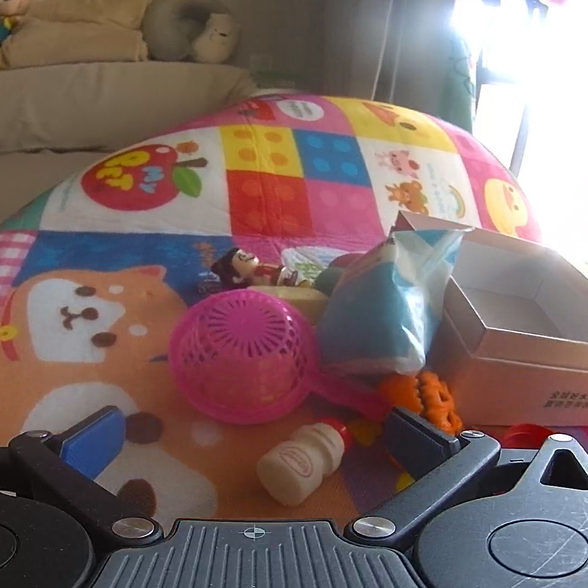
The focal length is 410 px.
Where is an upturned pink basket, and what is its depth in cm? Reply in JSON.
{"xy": [241, 357], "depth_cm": 19.1}
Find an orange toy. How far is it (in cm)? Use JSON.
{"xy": [421, 395], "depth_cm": 18.3}
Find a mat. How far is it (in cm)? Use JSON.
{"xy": [43, 343], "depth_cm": 23.5}
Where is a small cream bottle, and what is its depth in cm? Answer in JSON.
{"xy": [303, 463], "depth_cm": 16.3}
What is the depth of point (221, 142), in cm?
47.4
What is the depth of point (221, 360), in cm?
19.1
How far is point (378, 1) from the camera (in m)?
0.694
